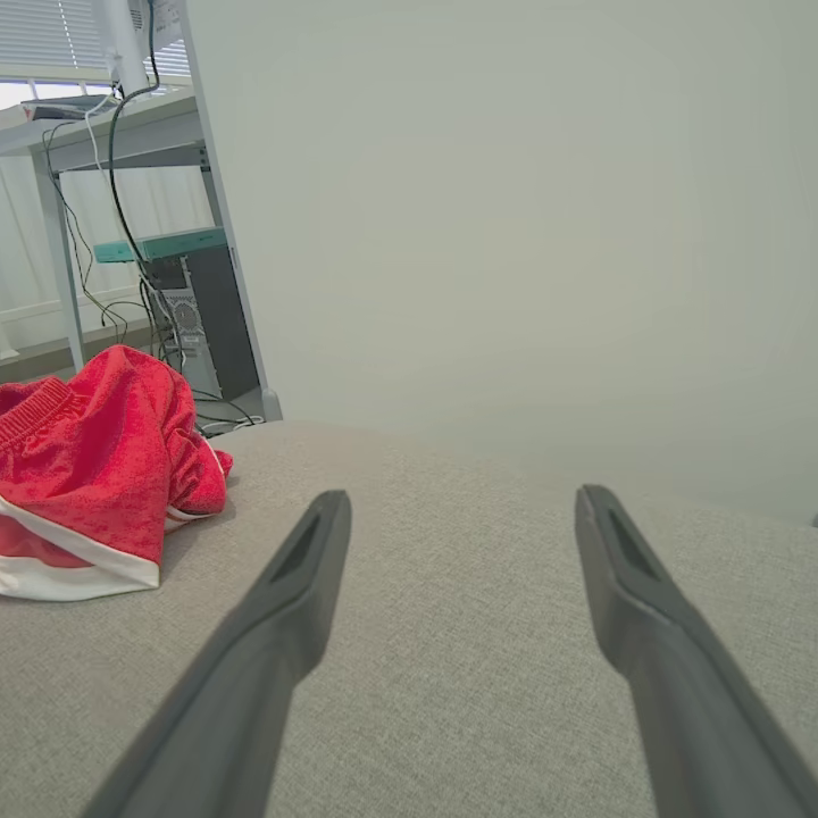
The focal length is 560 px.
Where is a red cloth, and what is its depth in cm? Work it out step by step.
Location: (88, 464)
Endpoints: (55, 378), (69, 599)
Size in the image = √((69 − 55)² + (599 − 378)²) = 221 px
True size ≈ 13.4 cm
Depth = focal length × true size / size in the image = 560 × 13.4 / 221 = 34.0 cm
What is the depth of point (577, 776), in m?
0.20
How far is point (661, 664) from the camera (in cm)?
7.0
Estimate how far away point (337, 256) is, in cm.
83.9
